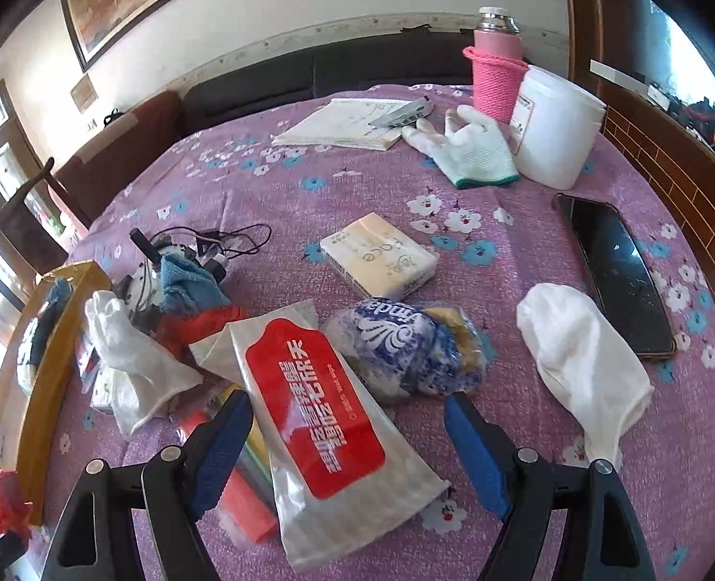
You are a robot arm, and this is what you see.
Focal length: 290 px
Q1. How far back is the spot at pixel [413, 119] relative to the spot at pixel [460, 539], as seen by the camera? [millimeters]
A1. approximately 241 mm

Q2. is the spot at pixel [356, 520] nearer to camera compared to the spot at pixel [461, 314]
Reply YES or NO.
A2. YES

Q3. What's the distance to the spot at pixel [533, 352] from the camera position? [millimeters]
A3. approximately 131 mm

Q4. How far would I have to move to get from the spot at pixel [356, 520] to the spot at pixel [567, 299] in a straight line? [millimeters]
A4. approximately 145 mm

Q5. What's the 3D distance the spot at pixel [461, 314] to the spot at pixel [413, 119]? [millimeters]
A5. approximately 302 mm

